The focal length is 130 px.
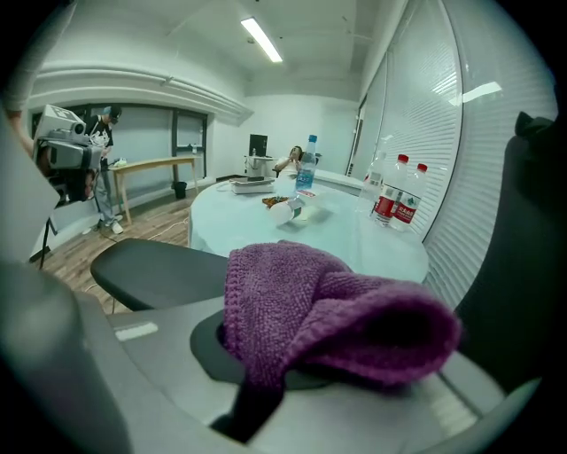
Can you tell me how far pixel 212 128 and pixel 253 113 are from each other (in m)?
1.222

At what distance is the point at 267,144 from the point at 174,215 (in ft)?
9.545

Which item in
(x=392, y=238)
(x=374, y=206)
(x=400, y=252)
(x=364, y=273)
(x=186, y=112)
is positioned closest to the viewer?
(x=364, y=273)

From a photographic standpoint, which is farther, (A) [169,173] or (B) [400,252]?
(A) [169,173]

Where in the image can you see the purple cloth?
(328, 311)

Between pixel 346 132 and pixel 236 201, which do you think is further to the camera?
pixel 346 132

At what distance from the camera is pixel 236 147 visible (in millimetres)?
3675

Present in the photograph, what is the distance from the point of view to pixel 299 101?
8.717 feet

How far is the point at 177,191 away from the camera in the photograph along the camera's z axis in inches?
84.05

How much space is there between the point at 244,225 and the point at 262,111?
13.508 feet

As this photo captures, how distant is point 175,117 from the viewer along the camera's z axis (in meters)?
1.993

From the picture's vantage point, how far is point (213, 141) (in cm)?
296.3

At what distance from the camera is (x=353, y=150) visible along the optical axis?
270.9 centimetres

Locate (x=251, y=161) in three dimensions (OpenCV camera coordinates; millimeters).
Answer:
(-799, -1605, 3348)

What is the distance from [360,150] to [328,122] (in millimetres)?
1472

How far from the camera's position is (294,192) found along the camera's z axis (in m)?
0.537

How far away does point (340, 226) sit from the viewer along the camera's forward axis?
314mm

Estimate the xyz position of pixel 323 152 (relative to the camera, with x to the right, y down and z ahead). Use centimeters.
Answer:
(105.0, -172.4, 299.8)
